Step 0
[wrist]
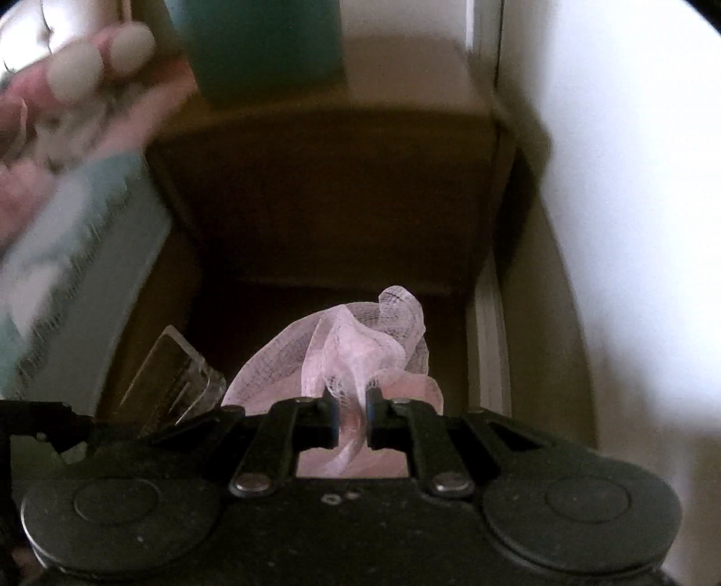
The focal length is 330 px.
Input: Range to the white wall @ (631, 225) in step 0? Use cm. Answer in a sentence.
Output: The camera sees the white wall @ (631, 225) in step 0 at a depth of 20 centimetres.
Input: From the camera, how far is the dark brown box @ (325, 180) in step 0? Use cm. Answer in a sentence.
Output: The camera depth at the dark brown box @ (325, 180) in step 0 is 39 centimetres.
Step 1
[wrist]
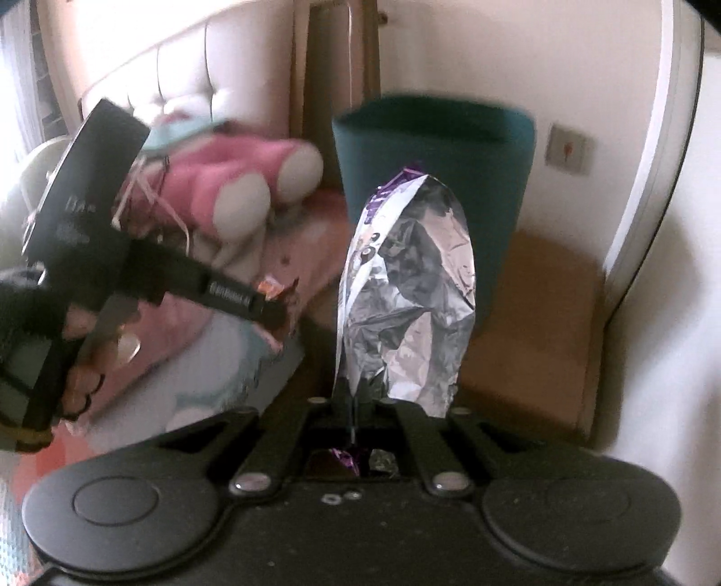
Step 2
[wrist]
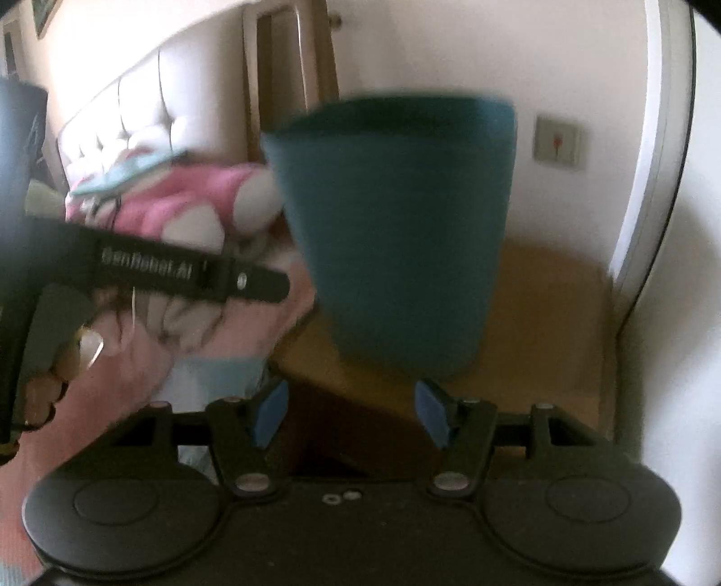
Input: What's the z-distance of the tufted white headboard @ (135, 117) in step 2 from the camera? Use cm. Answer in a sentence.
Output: The range from the camera to the tufted white headboard @ (135, 117) in step 2 is 61 centimetres.
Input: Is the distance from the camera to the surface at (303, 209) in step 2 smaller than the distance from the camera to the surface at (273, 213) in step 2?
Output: Yes.
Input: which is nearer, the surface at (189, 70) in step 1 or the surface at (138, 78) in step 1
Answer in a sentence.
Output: The nearer to the camera, of the surface at (189, 70) in step 1 and the surface at (138, 78) in step 1, is the surface at (189, 70) in step 1.
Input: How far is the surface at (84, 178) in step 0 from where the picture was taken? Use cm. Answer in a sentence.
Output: The distance from the camera to the surface at (84, 178) in step 0 is 29 centimetres.
